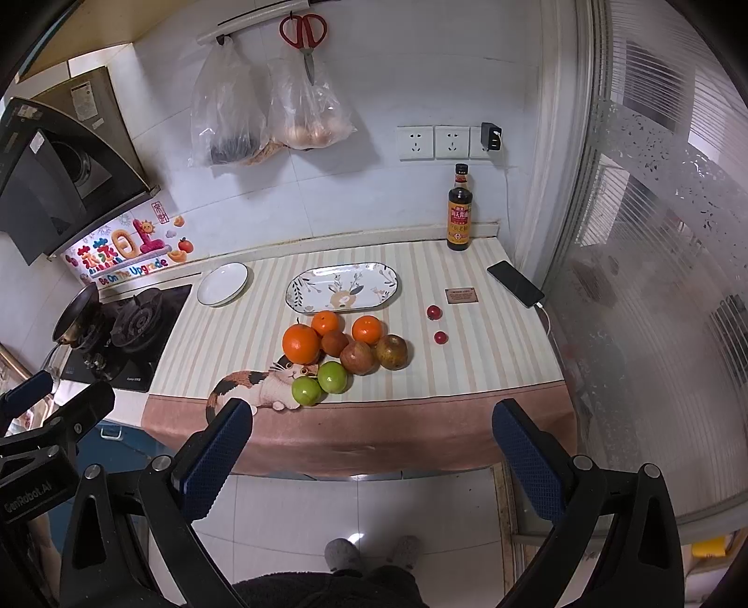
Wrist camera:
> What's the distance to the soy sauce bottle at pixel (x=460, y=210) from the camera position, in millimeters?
677 mm.
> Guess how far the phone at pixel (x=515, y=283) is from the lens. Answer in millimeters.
665 mm.
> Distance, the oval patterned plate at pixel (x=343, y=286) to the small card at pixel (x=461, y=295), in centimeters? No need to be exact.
29 cm.
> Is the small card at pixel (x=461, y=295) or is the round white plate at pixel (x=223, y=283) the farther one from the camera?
The round white plate.
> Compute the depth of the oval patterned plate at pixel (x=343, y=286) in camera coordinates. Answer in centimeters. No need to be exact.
72 cm.
